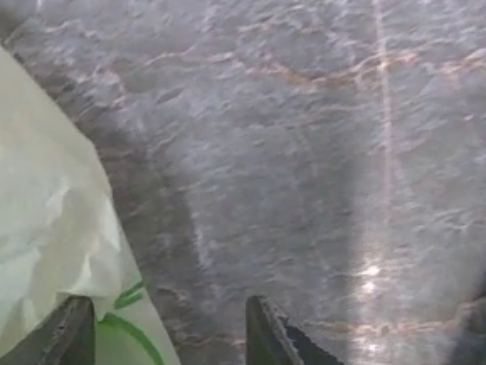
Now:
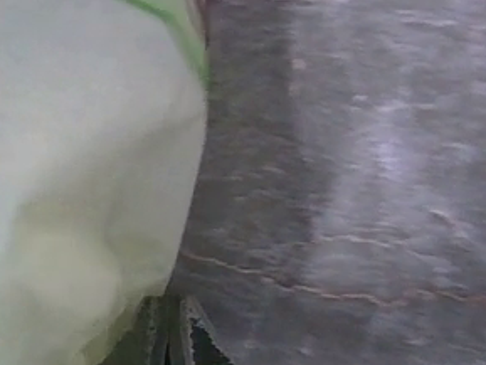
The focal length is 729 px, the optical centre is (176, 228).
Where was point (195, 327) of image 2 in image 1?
on the gripper
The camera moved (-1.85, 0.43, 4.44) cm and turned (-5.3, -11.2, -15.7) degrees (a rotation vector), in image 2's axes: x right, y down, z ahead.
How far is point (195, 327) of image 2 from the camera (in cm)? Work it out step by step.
Match in image 1: it moves with the camera, so can't triangulate
Depth by eye ≈ 12.2 cm
